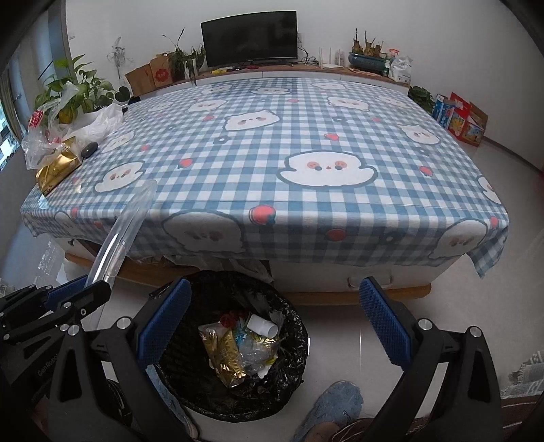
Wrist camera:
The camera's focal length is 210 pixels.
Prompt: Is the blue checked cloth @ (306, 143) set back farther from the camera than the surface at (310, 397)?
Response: no

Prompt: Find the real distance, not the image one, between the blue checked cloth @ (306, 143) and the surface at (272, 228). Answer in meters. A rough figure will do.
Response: about 0.15 m

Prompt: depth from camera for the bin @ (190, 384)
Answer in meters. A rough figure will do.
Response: about 0.29 m

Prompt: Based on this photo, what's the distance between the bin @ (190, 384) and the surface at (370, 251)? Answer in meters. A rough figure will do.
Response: about 0.40 m

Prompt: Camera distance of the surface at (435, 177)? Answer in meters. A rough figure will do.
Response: about 0.24 m

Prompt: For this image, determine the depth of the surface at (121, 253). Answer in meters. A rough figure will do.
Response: about 0.15 m

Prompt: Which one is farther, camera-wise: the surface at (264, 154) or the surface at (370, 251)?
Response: the surface at (264, 154)

